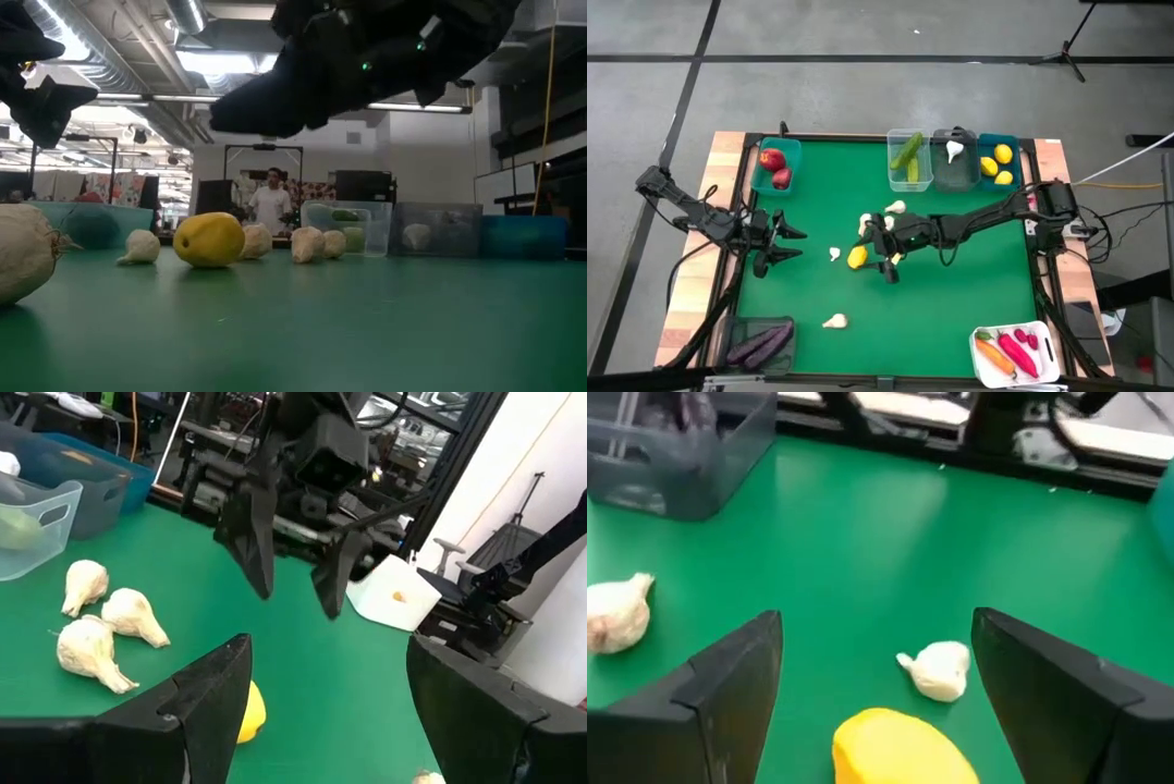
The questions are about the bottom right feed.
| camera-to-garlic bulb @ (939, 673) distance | 0.23 metres |
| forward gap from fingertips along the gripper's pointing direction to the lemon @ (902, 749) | 0.04 metres |
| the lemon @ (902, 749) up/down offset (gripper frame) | down: 0.08 metres |
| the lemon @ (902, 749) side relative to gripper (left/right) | right |
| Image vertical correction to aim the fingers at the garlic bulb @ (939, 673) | down |
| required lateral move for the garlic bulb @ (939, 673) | right |
